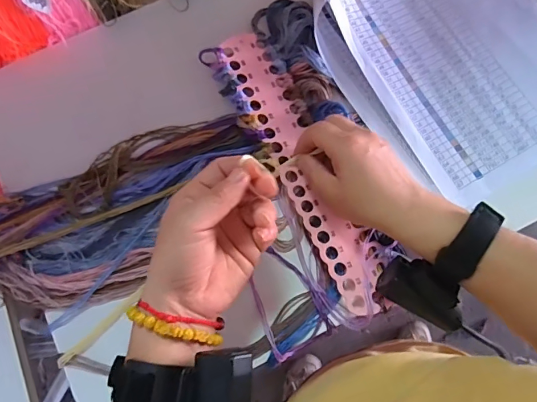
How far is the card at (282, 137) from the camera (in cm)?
40.7
